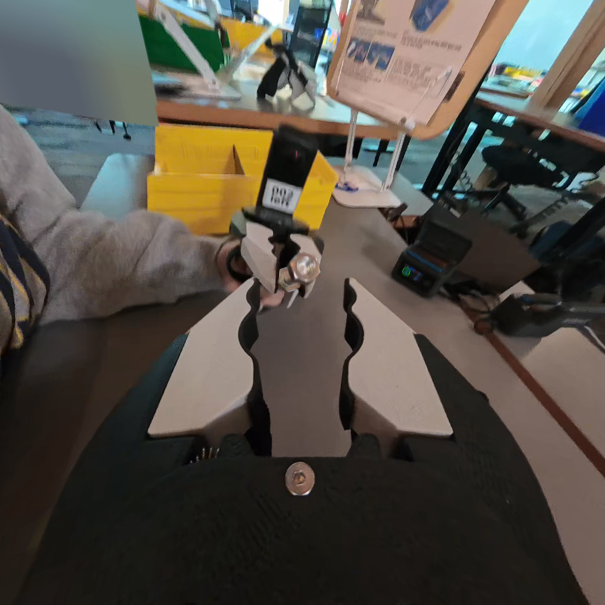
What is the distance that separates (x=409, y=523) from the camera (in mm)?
44

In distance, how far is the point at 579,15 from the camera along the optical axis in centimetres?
265.9

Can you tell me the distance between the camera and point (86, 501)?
1.98 inches

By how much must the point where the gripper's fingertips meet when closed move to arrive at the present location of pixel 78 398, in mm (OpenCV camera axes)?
(-212, 104, 87)

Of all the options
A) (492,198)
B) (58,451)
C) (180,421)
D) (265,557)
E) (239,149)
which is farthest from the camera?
(492,198)

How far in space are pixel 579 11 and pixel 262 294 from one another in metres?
4.841

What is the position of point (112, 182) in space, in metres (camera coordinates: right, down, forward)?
(-0.374, -0.236, 0.500)

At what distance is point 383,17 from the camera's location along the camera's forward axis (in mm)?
484

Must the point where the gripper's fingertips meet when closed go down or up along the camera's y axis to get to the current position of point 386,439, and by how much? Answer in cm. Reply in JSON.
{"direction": "down", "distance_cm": 4.8}

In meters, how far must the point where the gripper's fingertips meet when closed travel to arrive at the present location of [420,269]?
0.294

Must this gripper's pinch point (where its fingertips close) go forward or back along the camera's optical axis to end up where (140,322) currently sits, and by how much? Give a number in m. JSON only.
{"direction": "forward", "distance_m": 0.150}

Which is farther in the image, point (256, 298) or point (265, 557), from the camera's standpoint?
point (256, 298)

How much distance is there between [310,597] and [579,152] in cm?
190.1

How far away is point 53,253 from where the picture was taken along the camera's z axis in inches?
10.50

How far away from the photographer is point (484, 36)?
390 mm

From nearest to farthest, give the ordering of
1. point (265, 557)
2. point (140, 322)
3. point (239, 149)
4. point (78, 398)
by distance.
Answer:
point (265, 557)
point (78, 398)
point (140, 322)
point (239, 149)

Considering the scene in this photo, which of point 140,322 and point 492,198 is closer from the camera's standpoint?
point 140,322

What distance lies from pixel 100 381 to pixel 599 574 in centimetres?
47.0

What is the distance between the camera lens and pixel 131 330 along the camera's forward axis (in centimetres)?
29.5

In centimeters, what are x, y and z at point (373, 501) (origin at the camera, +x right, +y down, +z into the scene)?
(1.3, 3.7, 4.7)

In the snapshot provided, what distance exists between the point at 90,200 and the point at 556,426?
0.758m

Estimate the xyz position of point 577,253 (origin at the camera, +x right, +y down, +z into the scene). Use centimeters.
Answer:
(160.1, -28.7, 147.6)

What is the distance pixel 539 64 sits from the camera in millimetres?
3004

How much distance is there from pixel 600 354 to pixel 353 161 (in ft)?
9.201

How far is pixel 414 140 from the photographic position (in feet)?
11.677

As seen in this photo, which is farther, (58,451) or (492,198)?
(492,198)

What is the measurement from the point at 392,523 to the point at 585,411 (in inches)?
16.96
